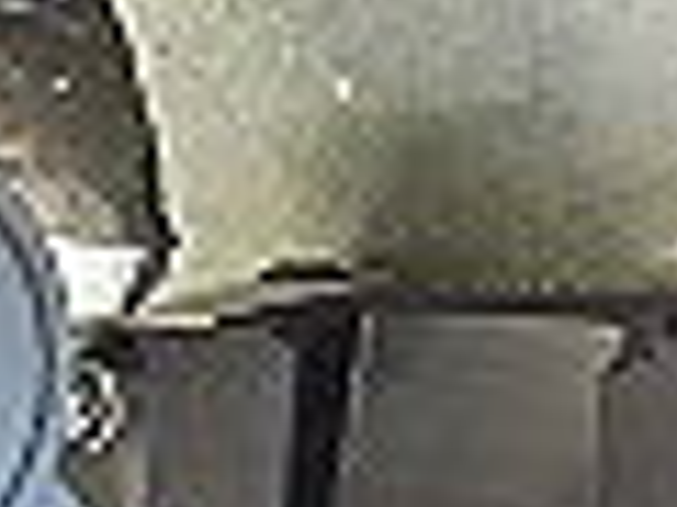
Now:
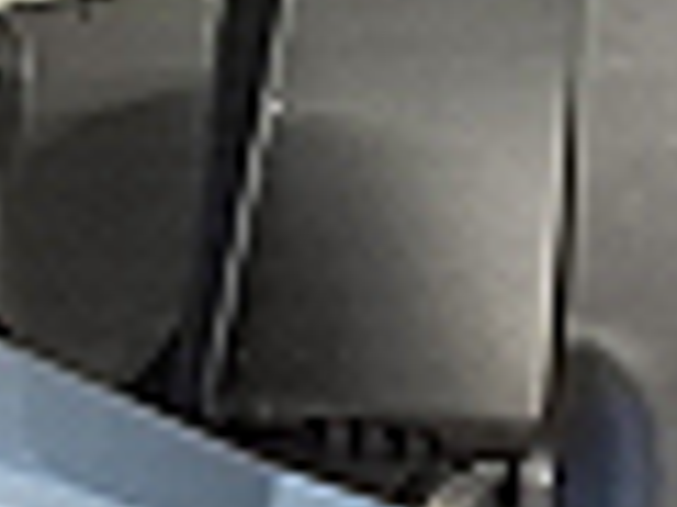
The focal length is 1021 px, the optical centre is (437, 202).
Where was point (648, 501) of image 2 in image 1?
out of view
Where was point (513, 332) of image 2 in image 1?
out of view
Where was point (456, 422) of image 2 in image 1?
out of view
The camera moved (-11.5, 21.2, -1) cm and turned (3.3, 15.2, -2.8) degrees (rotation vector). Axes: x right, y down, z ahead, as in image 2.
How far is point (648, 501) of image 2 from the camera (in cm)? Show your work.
Same point in image 1: out of view, so can't triangulate
Estimated depth ≈ 37.6 cm
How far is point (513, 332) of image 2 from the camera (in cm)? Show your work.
Same point in image 1: out of view, so can't triangulate
Estimated depth ≈ 44.8 cm
